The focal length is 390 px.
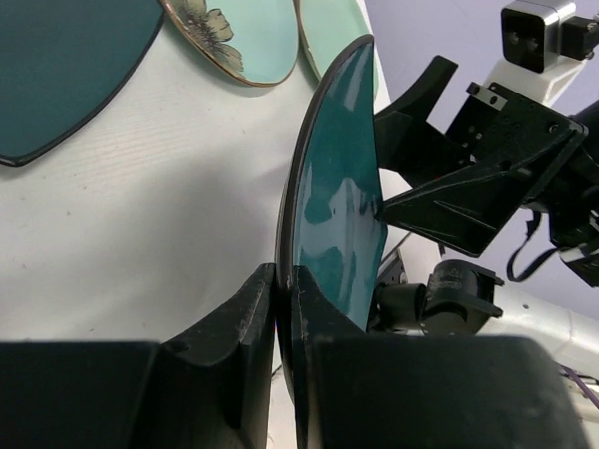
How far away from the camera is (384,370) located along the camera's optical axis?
0.03 metres

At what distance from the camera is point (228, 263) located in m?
0.34

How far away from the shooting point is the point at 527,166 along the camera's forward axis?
232 mm

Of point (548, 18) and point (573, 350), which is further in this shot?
point (573, 350)

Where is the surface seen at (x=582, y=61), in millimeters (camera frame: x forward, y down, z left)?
(255, -107, -186)

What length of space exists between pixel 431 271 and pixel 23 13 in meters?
0.69

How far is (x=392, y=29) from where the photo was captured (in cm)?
70.4

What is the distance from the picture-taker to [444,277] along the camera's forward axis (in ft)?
1.55

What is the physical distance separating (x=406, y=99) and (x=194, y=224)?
196 mm

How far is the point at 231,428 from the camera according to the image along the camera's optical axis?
0.239 feet

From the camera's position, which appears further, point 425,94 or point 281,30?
point 281,30

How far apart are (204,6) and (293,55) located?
0.11 meters

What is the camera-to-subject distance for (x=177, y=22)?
0.998ft

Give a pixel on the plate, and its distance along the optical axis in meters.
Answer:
(329, 201), 0.185 meters

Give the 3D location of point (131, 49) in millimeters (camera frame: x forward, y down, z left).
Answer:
(262, -118, 113)

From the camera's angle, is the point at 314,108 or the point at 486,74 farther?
the point at 486,74

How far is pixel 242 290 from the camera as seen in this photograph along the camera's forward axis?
113 mm

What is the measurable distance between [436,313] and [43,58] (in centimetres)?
43.3
